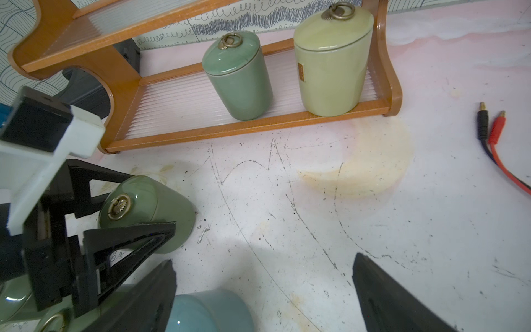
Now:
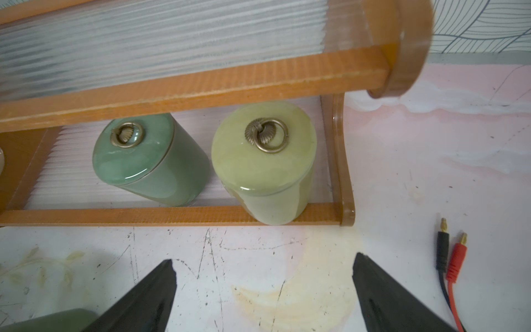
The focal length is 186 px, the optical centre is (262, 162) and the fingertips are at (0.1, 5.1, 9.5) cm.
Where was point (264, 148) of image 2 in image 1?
[338, 16]
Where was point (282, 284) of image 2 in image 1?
[341, 165]
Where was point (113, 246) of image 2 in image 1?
[196, 159]
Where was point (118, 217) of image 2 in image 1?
[203, 132]
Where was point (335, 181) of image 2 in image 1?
[382, 80]
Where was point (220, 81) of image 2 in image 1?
out of view
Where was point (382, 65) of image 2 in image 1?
out of view
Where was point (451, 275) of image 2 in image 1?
[493, 139]
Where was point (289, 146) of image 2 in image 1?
[355, 16]
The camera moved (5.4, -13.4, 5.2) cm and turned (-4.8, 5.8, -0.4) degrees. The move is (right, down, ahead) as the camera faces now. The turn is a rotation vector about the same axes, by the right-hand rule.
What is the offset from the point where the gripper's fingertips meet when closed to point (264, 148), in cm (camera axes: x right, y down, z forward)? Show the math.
Match in image 1: (338, 16)
Lens distortion: small, but non-square pixels can throw off triangulation
Depth ~ 12.1 cm
Right of the camera = (x - centre x) * depth / focal length = (264 - 262) * 12.1 / 186 = 0.1 cm
Down from the camera = (y - centre y) * depth / focal length = (148 - 162) * 12.1 / 186 = -0.9 cm
From the fingertips = (right, down, depth) - fingertips = (0.1, -0.9, 12.1) - (0.1, 5.1, 9.5) = (0.0, -6.0, 2.6) cm
Is that point where the fingertips would close? no
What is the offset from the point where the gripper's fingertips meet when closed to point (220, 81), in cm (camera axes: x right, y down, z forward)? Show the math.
Match in image 1: out of view, so can't triangulate
Depth ~ 9.3 cm
Right of the camera ~ -2.1 cm
Down from the camera ~ -3.8 cm
From the fingertips = (right, down, depth) - fingertips = (-2.1, -3.8, 9.3) - (0.1, 5.1, 9.5) = (-2.2, -8.9, -0.2) cm
Is that point where the fingertips would close? no
